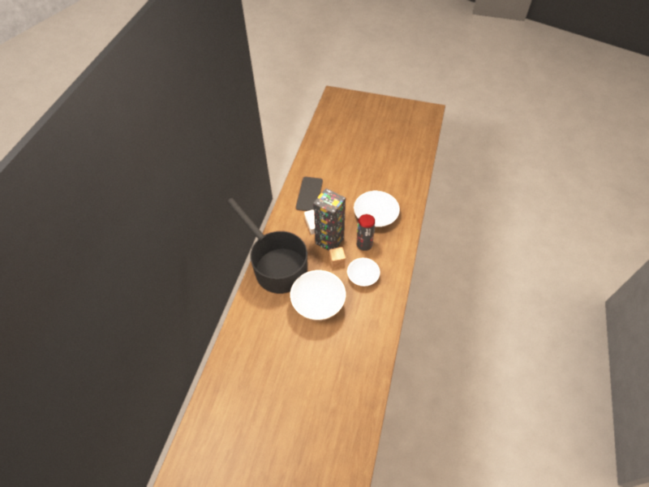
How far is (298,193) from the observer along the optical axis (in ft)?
5.375

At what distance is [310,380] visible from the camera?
1.270 meters

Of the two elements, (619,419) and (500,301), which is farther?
(500,301)

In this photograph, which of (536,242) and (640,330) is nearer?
(640,330)

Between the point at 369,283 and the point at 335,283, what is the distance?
106 millimetres

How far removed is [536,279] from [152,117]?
6.536 feet

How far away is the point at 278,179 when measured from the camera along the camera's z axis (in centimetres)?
283.9

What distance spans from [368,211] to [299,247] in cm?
28.9

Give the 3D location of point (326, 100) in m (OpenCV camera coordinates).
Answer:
(0.008, -0.590, 1.932)

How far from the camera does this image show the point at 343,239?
1532mm

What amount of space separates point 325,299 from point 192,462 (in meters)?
0.556

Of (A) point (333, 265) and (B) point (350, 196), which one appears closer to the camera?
(A) point (333, 265)

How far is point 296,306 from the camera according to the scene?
135.9 centimetres

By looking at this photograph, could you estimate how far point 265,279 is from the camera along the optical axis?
1364 millimetres

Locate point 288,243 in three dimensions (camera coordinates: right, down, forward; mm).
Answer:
(-114, 1, 1484)

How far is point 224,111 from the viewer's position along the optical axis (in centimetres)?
185.2

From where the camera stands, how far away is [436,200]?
2.734 m
